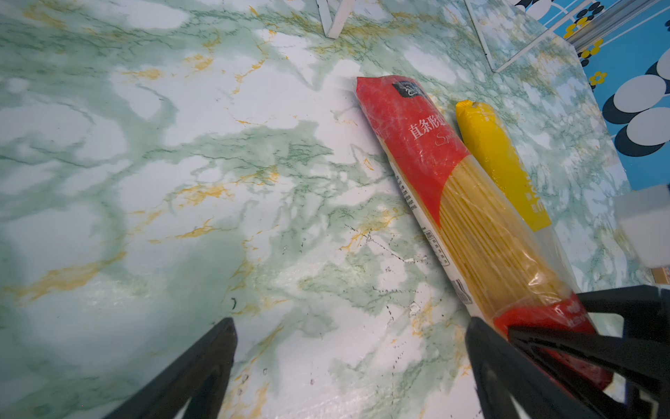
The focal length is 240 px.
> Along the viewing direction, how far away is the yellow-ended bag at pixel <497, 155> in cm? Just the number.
24.4
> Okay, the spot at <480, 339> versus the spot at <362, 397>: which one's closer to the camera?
spot at <480, 339>
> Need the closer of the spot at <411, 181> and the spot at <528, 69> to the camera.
spot at <411, 181>
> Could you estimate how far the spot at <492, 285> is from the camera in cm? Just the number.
17.1
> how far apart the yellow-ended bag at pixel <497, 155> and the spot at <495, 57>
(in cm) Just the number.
22.2
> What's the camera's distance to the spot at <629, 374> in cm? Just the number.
12.4
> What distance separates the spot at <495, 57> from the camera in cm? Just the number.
35.1
